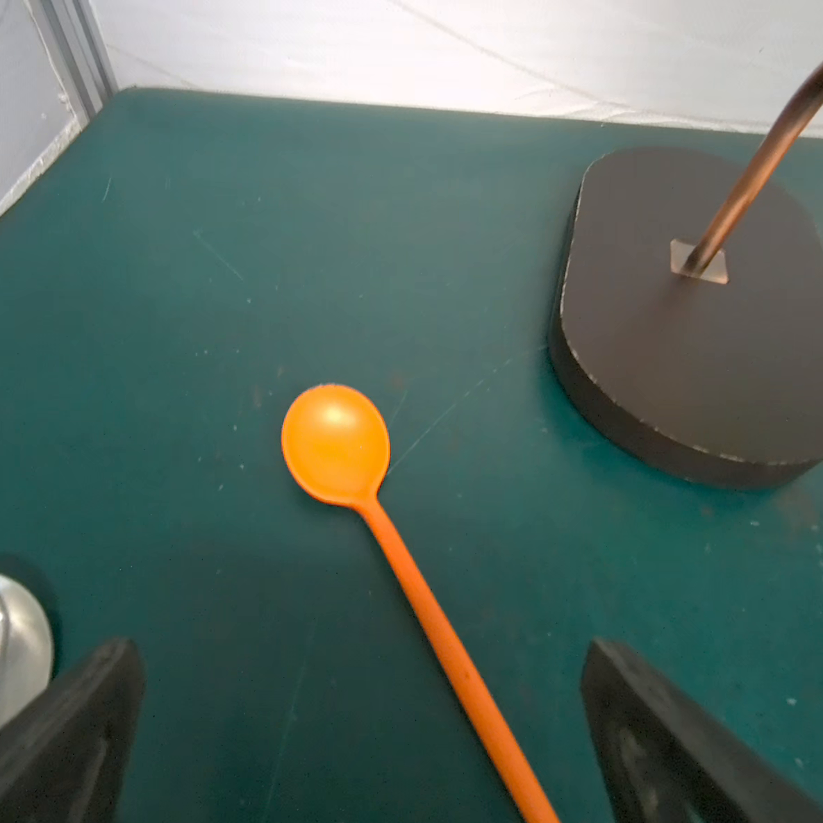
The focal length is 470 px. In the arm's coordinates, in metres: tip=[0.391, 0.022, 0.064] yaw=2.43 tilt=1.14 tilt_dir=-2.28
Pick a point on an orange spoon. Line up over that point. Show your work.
Orange spoon: pixel (335, 432)
Going straight down, the gripper lands at: (364, 709)
Gap right in the image ~ -0.011 m
Gap up in the image ~ 0.080 m
Image right, in the arm's axes = (cos(yaw), sin(yaw)) = (cos(2.43), sin(2.43)) = (-0.757, 0.653)
Image up, in the arm's axes = (-sin(yaw), cos(yaw)) = (-0.653, -0.757)
Move = gap right * image right + gap up * image up = -0.011 * (-0.757, 0.653) + 0.080 * (-0.653, -0.757) = (-0.044, -0.068) m
New position = tip + move = (0.391, 0.022) + (-0.044, -0.068) = (0.347, -0.046) m
Length of the move = sqrt((-0.044)**2 + (-0.068)**2) = 0.081 m
Already lined up (within 0.02 m)? 0.081 >= 0.02, so no
